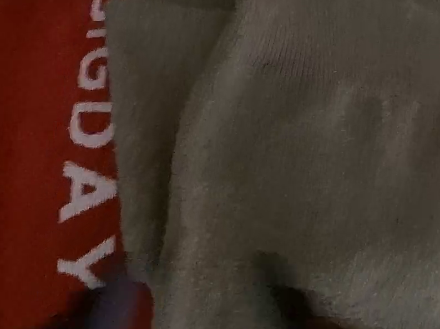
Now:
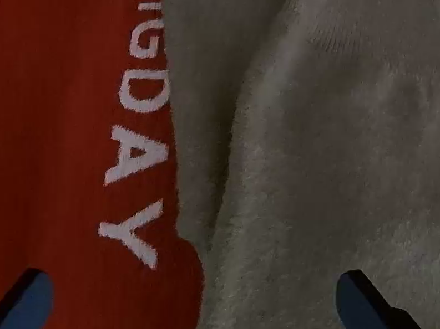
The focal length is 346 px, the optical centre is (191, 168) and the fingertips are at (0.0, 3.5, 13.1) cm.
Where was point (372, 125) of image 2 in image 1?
[327, 147]
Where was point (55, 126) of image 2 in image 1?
[11, 164]
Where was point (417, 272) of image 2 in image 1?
[381, 298]
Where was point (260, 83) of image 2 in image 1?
[200, 115]
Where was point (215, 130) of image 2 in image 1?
[156, 168]
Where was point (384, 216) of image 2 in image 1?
[341, 244]
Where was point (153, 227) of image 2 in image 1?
[108, 264]
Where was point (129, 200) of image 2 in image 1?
[83, 237]
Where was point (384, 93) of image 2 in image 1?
[340, 111]
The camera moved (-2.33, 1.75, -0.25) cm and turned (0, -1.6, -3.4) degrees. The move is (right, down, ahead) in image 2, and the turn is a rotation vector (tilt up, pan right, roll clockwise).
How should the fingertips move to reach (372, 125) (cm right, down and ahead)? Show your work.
Same point in image 1: (327, 147)
Lens distortion: too large to triangulate
Depth ~ 16.8 cm
Right of the camera ~ 9.8 cm
Down from the camera ~ -2.4 cm
Offset = (right, down, depth) - fingertips = (9.8, -2.4, 16.8) - (0.0, 3.5, 13.1) = (9.8, -5.9, 3.7) cm
Between the fingers? no
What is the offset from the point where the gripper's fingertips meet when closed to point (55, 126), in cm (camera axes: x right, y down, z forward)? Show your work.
Same point in image 1: (11, 164)
Lens distortion: too large to triangulate
Depth ~ 20.2 cm
Right of the camera ~ -8.4 cm
Down from the camera ~ -2.6 cm
Offset = (right, down, depth) - fingertips = (-8.4, -2.6, 20.2) - (0.0, 3.5, 13.1) = (-8.4, -6.1, 7.1) cm
Between the fingers? no
